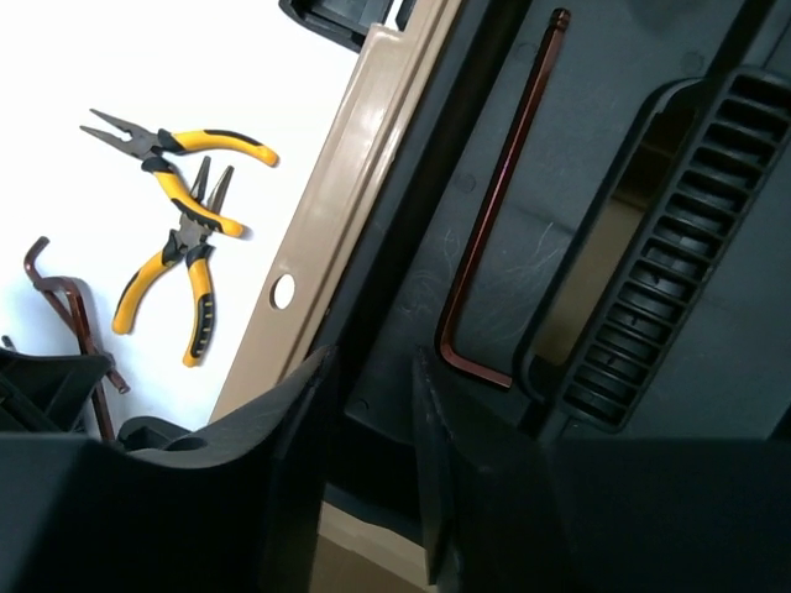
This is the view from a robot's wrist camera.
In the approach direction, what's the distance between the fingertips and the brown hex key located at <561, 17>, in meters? 0.13m
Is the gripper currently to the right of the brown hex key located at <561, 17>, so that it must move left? Nope
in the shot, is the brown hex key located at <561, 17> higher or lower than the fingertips Higher
